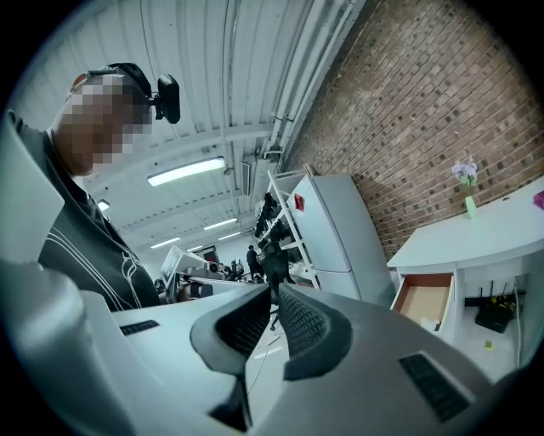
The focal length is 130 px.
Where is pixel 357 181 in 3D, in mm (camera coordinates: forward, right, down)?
(1277, 968, -417)

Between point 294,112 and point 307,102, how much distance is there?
0.861 feet

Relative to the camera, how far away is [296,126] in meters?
1.855

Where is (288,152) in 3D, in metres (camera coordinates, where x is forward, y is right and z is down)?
(2.400, 0.326, -1.314)

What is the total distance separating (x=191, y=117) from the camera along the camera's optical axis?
1.367 m

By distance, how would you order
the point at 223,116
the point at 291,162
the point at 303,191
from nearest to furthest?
the point at 303,191, the point at 223,116, the point at 291,162

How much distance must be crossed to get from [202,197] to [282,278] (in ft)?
9.647

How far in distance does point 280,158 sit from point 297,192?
144.0cm

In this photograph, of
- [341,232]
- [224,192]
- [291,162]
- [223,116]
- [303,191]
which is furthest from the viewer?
[224,192]

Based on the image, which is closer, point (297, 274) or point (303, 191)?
point (303, 191)

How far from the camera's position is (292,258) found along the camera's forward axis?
2529 mm

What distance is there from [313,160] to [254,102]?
126.5cm

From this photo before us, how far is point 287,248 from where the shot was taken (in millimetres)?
1897

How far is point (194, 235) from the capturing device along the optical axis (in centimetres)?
428.1

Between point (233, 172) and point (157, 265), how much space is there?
4816 millimetres

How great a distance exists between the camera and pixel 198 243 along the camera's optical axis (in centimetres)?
431.6

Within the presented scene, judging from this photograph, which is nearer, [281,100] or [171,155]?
[281,100]

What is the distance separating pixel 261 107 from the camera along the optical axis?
1.645 m

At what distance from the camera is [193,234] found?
4237mm

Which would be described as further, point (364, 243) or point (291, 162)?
point (291, 162)

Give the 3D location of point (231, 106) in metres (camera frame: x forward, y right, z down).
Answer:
(1.462, -0.588, -1.625)

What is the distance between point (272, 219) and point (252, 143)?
1.527m

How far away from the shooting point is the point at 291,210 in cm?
157.5
